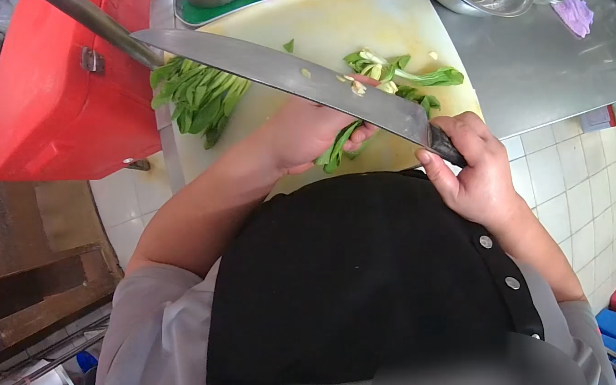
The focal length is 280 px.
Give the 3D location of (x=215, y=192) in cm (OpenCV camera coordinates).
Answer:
(-9.4, 0.0, 27.5)

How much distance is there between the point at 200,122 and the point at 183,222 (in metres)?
0.173

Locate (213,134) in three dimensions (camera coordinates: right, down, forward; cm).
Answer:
(-14.2, -8.5, 39.3)

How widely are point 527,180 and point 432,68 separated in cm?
126.9

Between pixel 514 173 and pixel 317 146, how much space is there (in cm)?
143.2

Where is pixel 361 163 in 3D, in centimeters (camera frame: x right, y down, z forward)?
(7.4, -4.0, 38.3)

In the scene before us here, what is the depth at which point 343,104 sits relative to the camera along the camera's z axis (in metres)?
0.208

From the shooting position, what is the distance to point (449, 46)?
380 mm

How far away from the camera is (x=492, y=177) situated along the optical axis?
0.744 feet

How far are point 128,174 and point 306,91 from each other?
1.396m

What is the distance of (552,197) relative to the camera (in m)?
1.145

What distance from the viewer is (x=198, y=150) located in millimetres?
407

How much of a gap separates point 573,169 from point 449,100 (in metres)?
1.586

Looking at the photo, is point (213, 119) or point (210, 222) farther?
point (213, 119)

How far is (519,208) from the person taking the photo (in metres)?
0.245

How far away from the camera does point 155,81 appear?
393 mm

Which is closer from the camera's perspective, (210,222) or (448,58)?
(210,222)

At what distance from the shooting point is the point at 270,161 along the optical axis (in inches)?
10.13

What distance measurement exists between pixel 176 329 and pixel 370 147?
0.329 metres

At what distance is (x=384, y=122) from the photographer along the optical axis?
222 mm
